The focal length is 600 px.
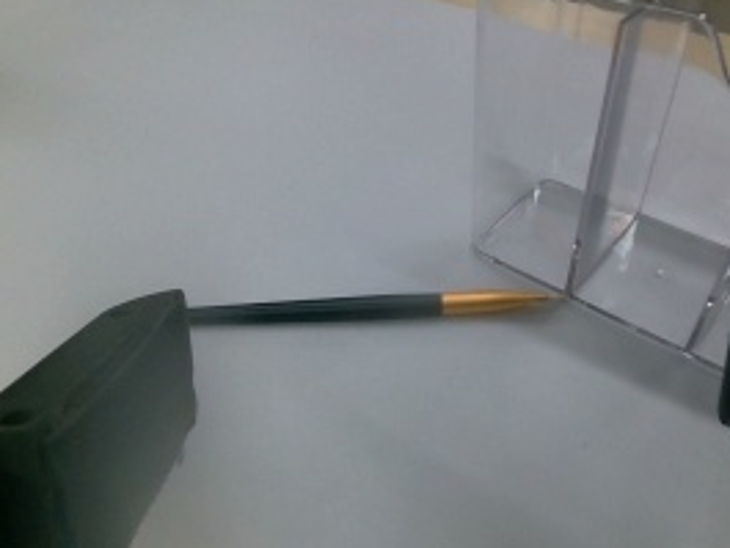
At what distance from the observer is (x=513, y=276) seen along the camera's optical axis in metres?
0.211

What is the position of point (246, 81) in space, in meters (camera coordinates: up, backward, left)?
(0.108, -0.340, 0.066)

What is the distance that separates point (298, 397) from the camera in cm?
18.3

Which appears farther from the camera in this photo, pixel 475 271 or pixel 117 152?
pixel 117 152

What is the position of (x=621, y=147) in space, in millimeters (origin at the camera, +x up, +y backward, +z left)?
(33, -153, -67)

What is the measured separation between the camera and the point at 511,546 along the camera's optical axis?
0.476 feet

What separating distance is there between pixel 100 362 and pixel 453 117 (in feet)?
0.844

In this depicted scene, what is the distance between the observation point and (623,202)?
16.2cm

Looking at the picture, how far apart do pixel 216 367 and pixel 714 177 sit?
15.3cm

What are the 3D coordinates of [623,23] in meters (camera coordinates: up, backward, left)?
(0.057, -0.132, -0.059)

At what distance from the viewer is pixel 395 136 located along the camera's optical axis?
0.285m

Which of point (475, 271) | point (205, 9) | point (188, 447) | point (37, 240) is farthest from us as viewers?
point (205, 9)

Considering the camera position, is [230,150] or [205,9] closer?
[230,150]

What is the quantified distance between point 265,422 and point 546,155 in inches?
4.50

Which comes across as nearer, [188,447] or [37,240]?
[188,447]

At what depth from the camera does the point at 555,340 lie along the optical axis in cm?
18.9

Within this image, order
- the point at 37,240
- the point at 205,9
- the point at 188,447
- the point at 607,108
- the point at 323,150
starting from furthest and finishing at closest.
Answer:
the point at 205,9
the point at 323,150
the point at 37,240
the point at 188,447
the point at 607,108

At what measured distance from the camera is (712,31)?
12.3 centimetres

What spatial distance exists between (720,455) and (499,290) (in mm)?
80

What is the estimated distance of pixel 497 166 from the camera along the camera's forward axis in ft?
0.622

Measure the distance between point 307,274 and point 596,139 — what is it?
4.41 inches

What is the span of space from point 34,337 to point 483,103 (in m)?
0.170

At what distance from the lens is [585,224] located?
0.177m
